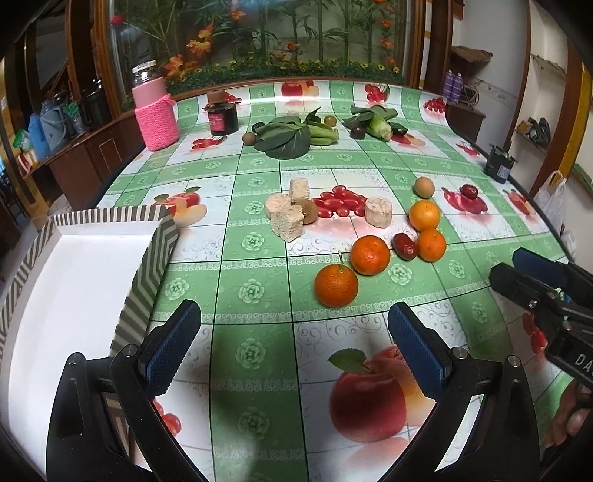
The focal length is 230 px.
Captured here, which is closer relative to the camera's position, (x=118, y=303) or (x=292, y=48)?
(x=118, y=303)

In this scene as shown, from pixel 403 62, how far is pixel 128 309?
5.384 feet

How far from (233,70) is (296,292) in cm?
128.0

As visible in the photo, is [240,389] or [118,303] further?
[118,303]

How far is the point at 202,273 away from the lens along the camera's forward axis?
18.6cm

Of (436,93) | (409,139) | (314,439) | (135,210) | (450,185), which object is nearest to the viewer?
(314,439)

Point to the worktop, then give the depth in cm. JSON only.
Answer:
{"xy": [259, 178], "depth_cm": 28.0}

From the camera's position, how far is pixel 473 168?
1.096 ft

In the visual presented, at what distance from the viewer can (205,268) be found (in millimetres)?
190

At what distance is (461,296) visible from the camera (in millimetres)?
162

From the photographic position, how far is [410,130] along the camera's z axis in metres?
0.432

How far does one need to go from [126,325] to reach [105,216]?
0.149 m

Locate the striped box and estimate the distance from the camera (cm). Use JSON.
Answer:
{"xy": [148, 267], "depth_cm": 15.1}

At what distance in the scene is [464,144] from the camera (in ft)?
1.368

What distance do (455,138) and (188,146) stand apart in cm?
62.7

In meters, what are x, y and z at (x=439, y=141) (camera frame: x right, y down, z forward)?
(0.332, -0.232, 0.408)

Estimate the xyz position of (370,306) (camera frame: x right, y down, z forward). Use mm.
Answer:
(59, 49, 163)

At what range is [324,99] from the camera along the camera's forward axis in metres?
0.474

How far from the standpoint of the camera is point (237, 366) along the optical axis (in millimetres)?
133
